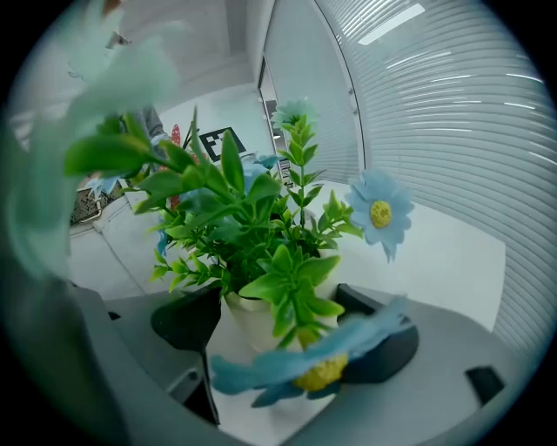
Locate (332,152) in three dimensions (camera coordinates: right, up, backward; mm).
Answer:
(337, 422, -730)

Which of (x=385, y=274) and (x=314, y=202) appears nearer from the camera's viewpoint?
(x=385, y=274)

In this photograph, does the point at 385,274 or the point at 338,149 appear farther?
the point at 338,149

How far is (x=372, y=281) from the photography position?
14.1cm

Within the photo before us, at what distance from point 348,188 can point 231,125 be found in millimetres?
2446

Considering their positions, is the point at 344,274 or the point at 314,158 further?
the point at 314,158

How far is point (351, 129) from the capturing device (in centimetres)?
51.6

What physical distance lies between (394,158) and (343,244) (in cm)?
45.8

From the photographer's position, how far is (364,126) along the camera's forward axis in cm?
44.0

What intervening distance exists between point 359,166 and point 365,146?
0.11 m

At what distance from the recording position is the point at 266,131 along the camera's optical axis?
2150 mm

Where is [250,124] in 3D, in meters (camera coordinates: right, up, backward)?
(-0.509, 1.749, -2.041)

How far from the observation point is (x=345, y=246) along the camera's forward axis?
213 mm

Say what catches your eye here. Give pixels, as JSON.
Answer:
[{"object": "pot", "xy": [248, 323]}, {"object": "blue bloom", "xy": [322, 358]}]

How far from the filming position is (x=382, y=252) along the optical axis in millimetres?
177

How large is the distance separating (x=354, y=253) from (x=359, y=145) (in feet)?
1.80

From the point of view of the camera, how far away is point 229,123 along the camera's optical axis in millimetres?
1967

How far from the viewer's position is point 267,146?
225.7 cm
